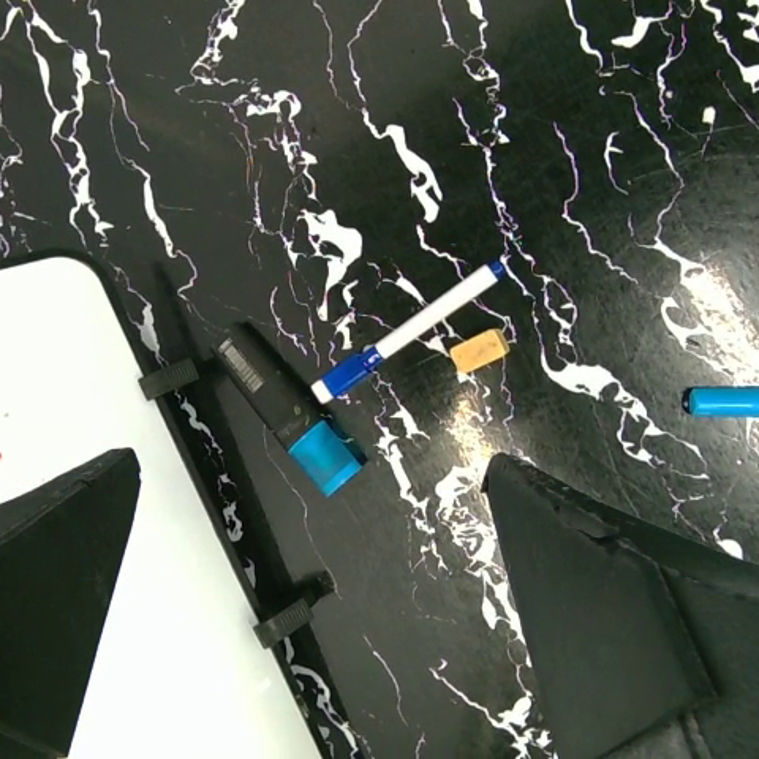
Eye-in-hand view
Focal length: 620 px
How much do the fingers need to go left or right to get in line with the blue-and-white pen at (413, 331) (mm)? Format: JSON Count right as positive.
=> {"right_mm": 47}
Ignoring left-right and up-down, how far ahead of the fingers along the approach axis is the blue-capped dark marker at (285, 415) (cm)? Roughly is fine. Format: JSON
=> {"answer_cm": 12}
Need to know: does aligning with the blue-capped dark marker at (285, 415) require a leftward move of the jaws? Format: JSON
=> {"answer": true}
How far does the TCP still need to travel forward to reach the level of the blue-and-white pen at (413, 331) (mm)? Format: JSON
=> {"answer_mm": 136}
